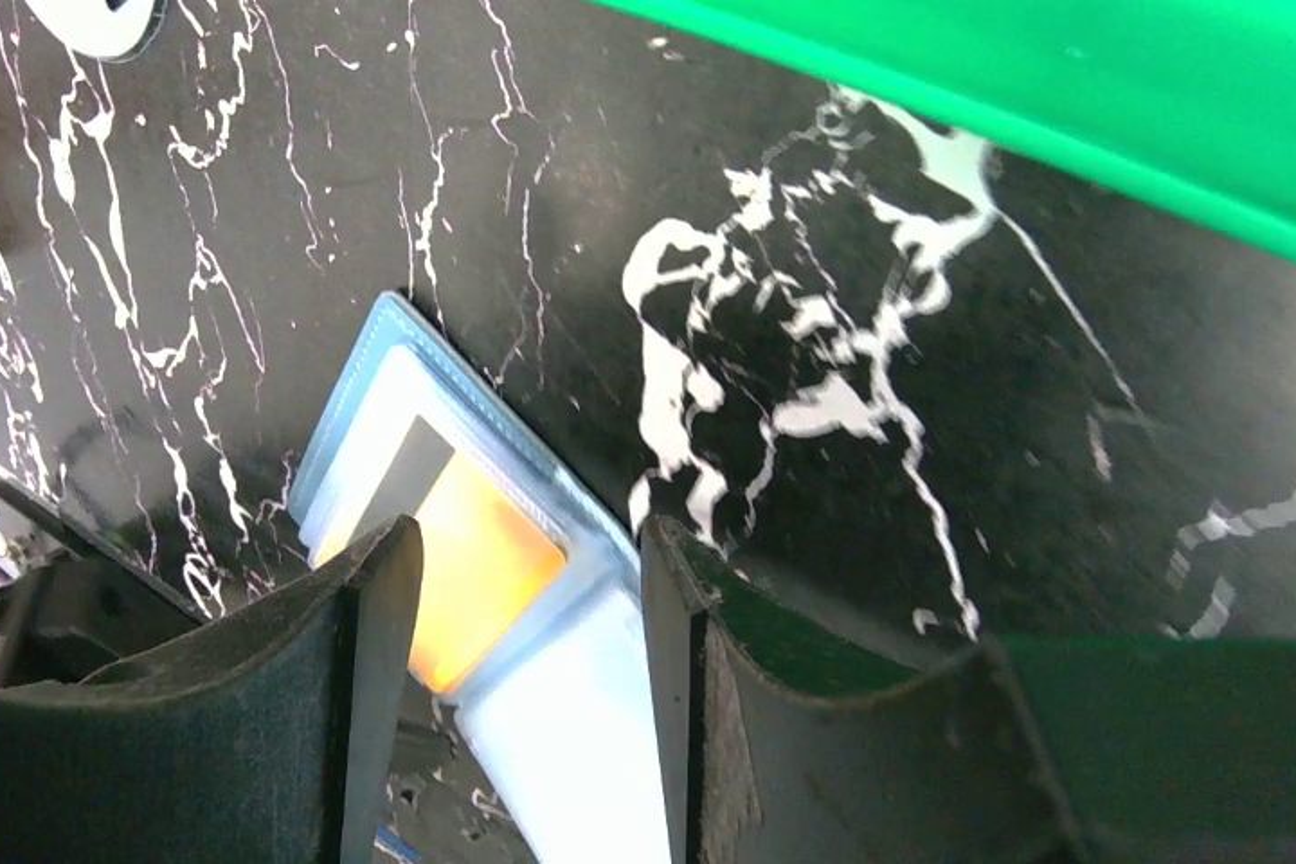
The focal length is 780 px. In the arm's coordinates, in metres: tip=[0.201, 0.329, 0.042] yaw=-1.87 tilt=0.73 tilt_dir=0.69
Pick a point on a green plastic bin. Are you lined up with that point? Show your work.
Green plastic bin: pixel (1161, 94)
Where the gripper would land, going straight down: (607, 470)
Error right in the picture ≈ 0.076 m
Error up in the picture ≈ 0.081 m
Picture right, in the arm's axes = (cos(yaw), sin(yaw)) = (cos(-1.87), sin(-1.87)) = (-0.295, -0.956)
Picture up, in the arm's axes = (-sin(yaw), cos(yaw)) = (0.956, -0.295)
Move = error right · picture right + error up · picture up = 0.076 · (-0.295, -0.956) + 0.081 · (0.956, -0.295) = (0.055, -0.097) m
Goal = tip + move = (0.201, 0.329) + (0.055, -0.097) = (0.256, 0.232) m
Distance to move = √(0.055² + (-0.097)²) = 0.112 m
Lined up (within 0.02 m)? 0.112 ≥ 0.02, so no
